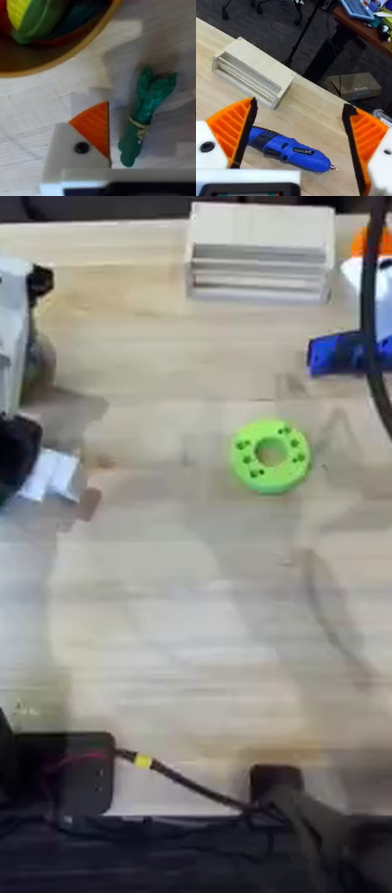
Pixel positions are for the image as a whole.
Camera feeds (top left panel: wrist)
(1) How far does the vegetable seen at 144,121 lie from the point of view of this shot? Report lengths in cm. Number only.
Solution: 18.4
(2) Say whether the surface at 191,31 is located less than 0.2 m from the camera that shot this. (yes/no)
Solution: yes
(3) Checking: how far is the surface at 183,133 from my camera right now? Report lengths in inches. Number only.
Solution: 8.1
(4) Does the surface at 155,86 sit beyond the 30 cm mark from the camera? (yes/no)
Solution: no
